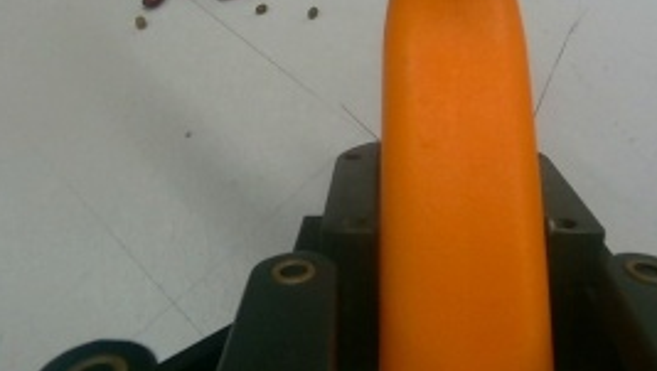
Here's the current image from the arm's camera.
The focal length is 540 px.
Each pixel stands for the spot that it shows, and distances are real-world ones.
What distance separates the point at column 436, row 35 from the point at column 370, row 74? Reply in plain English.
That's roughly 5.7 inches.
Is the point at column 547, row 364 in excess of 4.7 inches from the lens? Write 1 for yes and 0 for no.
0
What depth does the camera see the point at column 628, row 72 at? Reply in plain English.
8.5 inches, roughly.
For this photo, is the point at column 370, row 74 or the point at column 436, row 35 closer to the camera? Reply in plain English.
The point at column 436, row 35 is closest.
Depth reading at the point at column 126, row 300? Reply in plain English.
I'd say 7.5 inches.
